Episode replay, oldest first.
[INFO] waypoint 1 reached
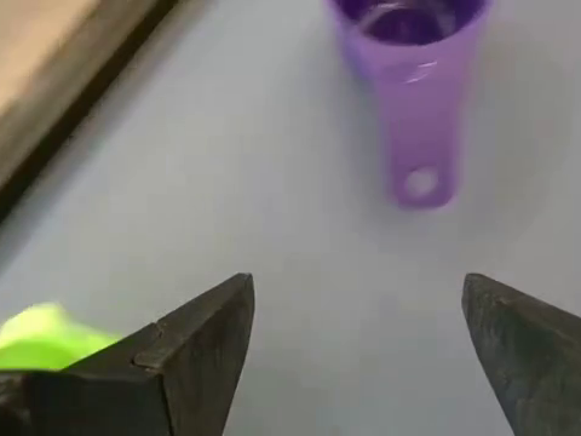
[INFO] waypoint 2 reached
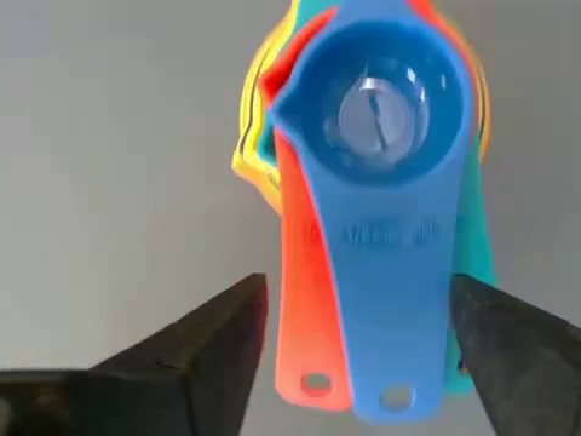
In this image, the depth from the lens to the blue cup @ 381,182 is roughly 4.3 in.
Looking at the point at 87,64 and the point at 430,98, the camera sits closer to the point at 430,98.
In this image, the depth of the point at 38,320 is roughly 8.5 in.
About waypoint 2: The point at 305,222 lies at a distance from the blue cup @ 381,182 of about 1.0 in.
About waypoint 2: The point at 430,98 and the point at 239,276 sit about 5.0 in from each other.
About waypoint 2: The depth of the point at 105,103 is 8.0 in.
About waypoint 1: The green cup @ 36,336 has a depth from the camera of 6.2 in.
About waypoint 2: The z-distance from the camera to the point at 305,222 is 4.5 in.
